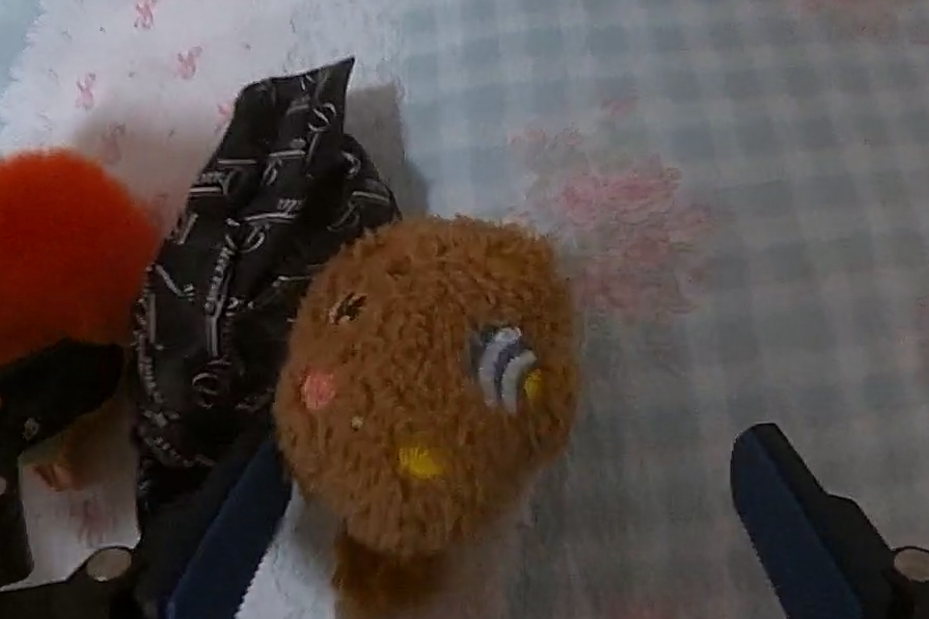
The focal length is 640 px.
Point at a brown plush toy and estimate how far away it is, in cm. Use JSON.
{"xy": [428, 389], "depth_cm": 9.7}
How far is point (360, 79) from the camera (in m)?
0.176
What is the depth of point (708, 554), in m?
0.123
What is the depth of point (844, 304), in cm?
13.6
